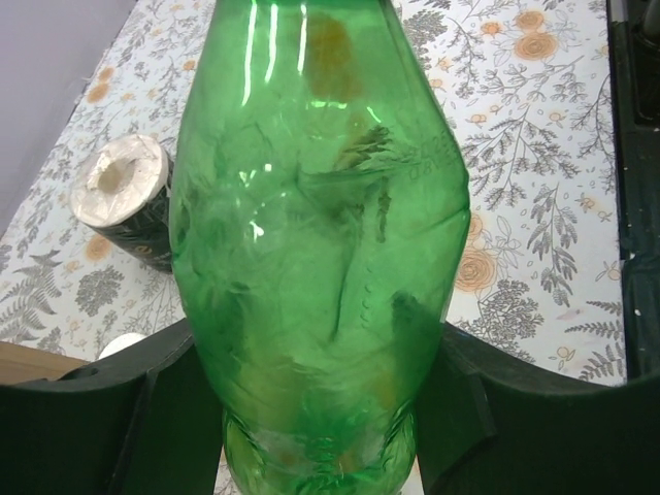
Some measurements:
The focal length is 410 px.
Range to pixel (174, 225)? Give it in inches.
The depth is 2.9 inches.
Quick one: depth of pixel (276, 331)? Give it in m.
Its depth is about 0.064 metres.
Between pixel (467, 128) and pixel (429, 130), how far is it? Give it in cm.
I'd say 36.1 centimetres.
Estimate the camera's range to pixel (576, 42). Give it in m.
Roughly 0.402 metres.
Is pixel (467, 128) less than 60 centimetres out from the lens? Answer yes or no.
yes
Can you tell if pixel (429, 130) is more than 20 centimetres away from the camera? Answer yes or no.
no
